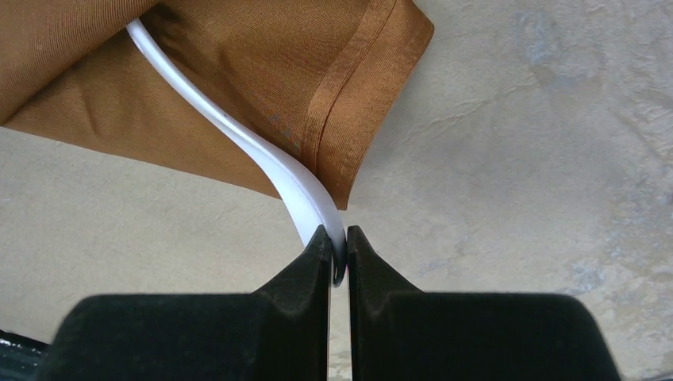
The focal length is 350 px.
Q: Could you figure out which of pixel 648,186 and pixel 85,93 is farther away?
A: Pixel 648,186.
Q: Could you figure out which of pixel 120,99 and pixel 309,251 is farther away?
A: Pixel 120,99.
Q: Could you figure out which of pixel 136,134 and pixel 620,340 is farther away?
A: Pixel 620,340.
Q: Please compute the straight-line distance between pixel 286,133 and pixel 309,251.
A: 6.8 cm.
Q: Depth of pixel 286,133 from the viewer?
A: 15.7 cm.
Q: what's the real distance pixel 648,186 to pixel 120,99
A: 26.1 cm.
